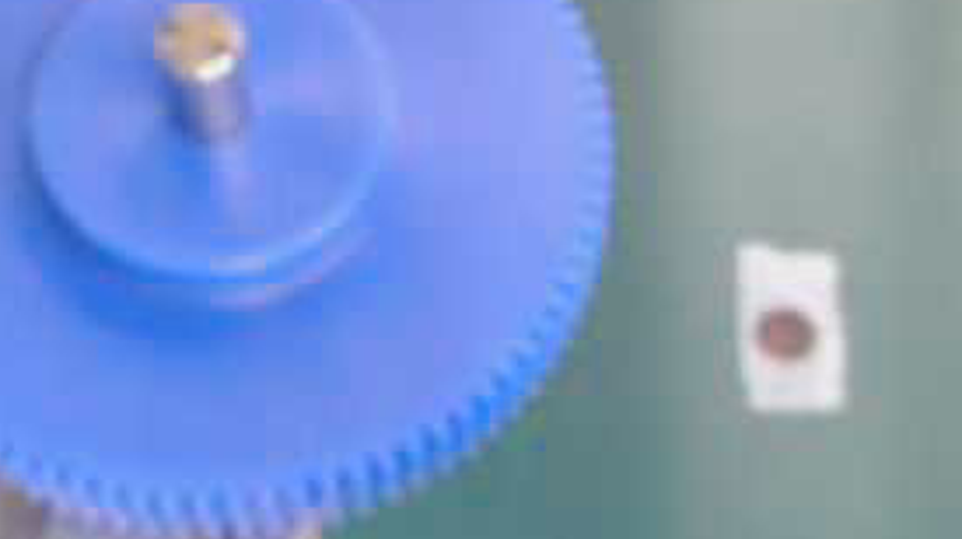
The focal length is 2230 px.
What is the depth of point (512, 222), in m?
0.341
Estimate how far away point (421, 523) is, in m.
0.378
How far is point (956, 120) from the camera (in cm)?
41.1
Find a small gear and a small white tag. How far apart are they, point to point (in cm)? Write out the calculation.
Small gear: at (218, 127), depth ≈ 32.8 cm
Small white tag: at (785, 285), depth ≈ 39.6 cm
Offset in the image plane ≈ 9.2 cm
Depth offset = 39.6 − 32.8 = 6.8 cm
Straight-line distance = √(offset in the image plane² + depth offset²) = √(9.2² + 6.8²) = 11.4 cm
